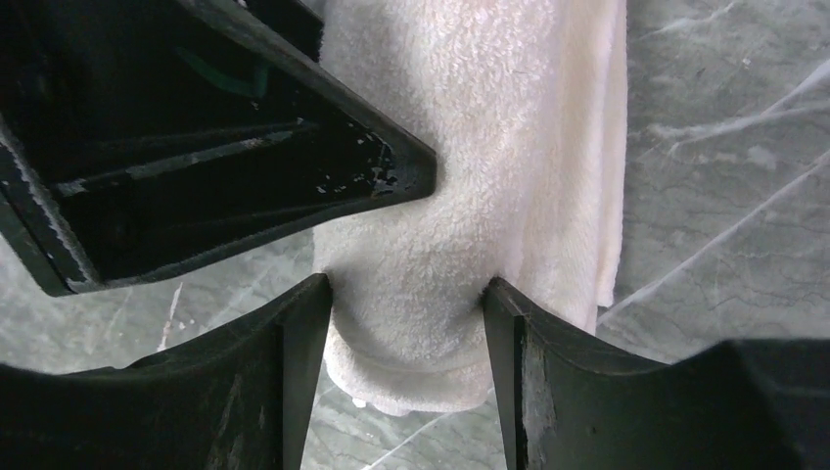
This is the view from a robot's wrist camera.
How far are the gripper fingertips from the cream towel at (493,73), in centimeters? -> 7.5 centimeters
